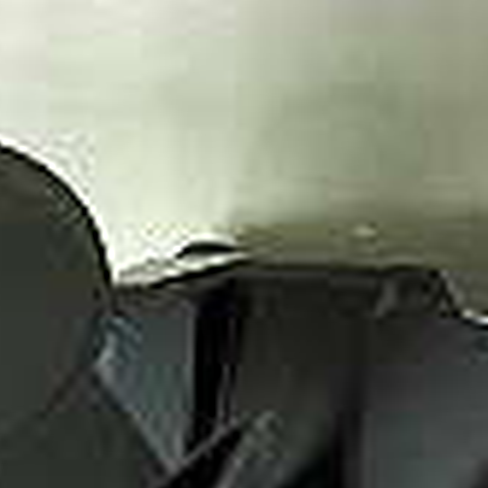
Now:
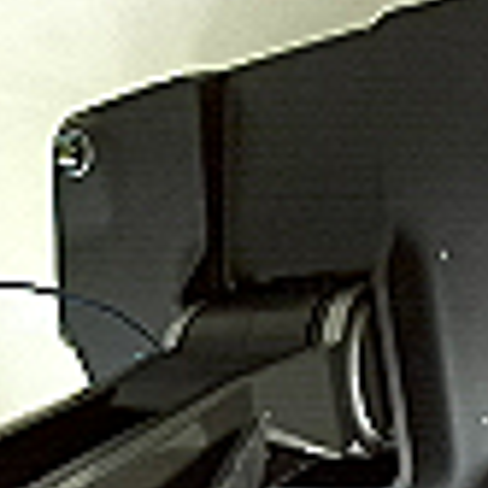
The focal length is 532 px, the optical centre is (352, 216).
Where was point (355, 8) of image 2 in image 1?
[402, 173]
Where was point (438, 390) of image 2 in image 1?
out of view
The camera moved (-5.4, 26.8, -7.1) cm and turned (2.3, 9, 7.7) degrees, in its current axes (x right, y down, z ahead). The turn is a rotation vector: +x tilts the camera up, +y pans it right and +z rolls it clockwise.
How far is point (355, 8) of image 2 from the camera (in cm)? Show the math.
Same point in image 1: (402, 173)
Lens distortion: small
Without the rotation = (402, 173) rotated by (-2.3, -9, -7.7) degrees = (314, 194)
Disparity in y = 194 − 8 = 186 px
Pixels from centre = 194 − 216 = -22 px
Depth = (focal length × move down − pixels from centre × move ahead) / disparity = (532 × 26.8 − (-22) × (-7.1)) / 186 = (14257.6 − 156.2) / 186 = 14101.4 / 186 = 75.8 cm
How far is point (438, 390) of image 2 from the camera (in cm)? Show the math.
Same point in image 1: out of view, so can't triangulate
Depth by eye ≈ 42.6 cm
